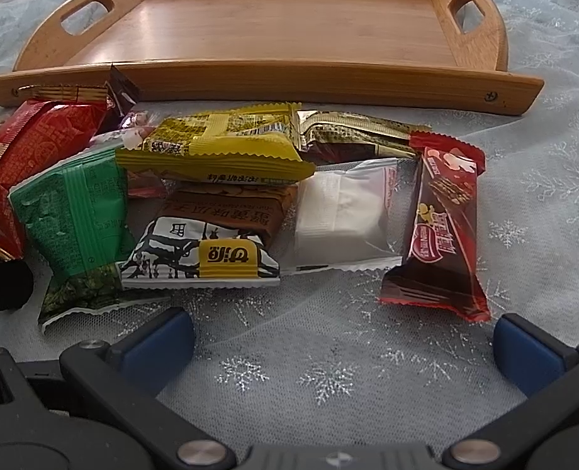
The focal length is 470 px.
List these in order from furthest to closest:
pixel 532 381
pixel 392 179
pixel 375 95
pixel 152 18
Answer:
pixel 152 18 > pixel 375 95 > pixel 392 179 > pixel 532 381

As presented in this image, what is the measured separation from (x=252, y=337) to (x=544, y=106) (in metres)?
0.228

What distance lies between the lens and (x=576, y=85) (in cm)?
27.1

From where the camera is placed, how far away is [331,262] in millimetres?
161

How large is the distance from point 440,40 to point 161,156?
249 millimetres

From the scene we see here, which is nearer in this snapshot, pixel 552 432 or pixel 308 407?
pixel 552 432

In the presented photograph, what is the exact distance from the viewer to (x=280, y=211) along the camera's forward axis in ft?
0.589

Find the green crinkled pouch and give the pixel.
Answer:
(76, 220)

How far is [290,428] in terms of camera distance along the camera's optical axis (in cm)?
12.6

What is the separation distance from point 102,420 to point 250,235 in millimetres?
101

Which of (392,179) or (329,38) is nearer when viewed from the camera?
(392,179)

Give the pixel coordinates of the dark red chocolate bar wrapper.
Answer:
(441, 226)

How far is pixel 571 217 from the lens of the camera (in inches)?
7.12

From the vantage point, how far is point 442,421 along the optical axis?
123 mm

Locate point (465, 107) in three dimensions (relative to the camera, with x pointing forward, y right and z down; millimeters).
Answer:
(253, 101, -74)

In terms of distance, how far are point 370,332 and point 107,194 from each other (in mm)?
108

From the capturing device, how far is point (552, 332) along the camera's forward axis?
14.1cm

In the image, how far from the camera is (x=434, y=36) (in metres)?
0.328

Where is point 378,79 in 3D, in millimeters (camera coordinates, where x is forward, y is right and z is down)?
(250, 49, -87)

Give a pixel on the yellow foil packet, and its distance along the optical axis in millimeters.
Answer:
(221, 147), 174 millimeters
